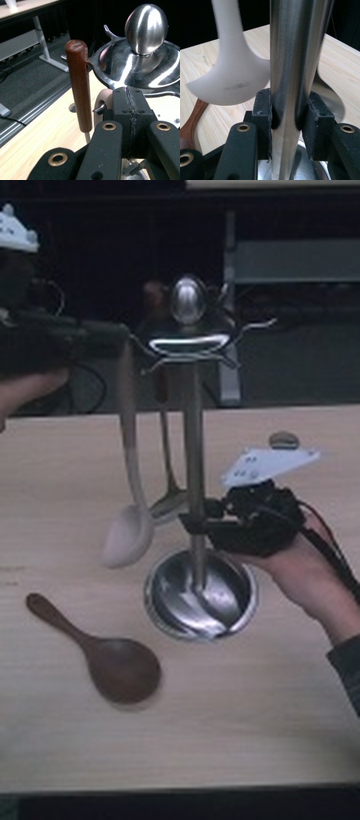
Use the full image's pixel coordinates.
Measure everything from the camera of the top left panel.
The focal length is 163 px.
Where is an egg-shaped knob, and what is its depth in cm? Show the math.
Position in the image: (145, 28)
Edge pixels: (130, 13), (161, 44)
Apparent span = √((161 − 130)² + (44 − 13)²) = 44 px
True span ≈ 3.3 cm
Distance from the camera = focal length × true span / apparent span = 163 × 3.3 / 44 = 12.2 cm
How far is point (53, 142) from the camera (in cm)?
50.6
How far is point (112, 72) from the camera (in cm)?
13.8
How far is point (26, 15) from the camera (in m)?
1.043
